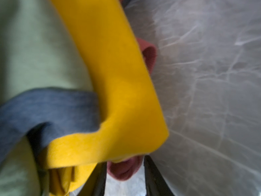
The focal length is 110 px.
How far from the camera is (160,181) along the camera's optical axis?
0.07 m

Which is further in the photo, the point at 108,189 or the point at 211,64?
the point at 108,189

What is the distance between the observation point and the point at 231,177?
0.242 ft

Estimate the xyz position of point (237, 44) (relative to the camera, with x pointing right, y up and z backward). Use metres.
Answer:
(0.067, 0.031, -0.074)

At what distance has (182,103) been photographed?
8.8 cm

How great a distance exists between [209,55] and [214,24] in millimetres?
20

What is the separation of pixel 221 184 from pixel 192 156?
0.02m

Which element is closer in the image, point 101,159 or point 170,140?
point 101,159

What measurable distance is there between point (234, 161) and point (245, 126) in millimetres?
21

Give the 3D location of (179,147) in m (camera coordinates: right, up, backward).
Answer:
(0.037, -0.035, -0.089)

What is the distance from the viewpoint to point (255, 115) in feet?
0.23

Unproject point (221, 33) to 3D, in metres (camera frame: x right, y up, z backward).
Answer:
(0.060, 0.040, -0.078)

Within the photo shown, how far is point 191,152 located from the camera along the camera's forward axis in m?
0.09

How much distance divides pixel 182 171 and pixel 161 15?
0.12m

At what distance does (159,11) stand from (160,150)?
111mm

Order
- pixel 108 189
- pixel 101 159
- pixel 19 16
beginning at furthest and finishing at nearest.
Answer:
pixel 108 189 → pixel 101 159 → pixel 19 16

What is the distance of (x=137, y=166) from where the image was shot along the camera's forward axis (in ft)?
0.33

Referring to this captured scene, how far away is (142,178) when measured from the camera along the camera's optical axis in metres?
0.10

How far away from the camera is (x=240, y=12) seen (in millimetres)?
74

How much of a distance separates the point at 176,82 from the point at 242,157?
0.06 m

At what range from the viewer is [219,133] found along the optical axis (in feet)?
0.25

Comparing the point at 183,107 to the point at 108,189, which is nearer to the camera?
the point at 183,107

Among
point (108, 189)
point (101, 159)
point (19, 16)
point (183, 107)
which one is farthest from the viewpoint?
point (108, 189)
